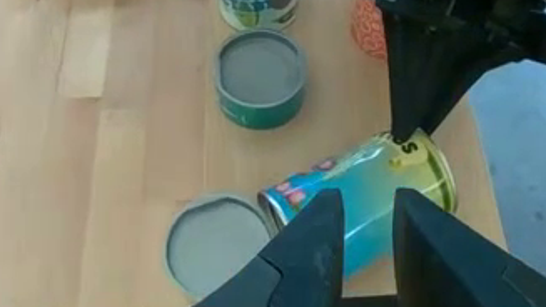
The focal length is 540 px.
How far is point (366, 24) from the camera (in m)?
0.403
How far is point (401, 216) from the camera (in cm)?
9.5
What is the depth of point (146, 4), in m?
0.618
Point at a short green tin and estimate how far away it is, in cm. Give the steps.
Location: (259, 59)
Edge pixels: (259, 30), (259, 129)
Apparent size = 129 - 30 = 99 px
Real size: about 7.0 cm
Depth = focal length * real size / apparent size = 540 * 7.0 / 99 = 38.2 cm
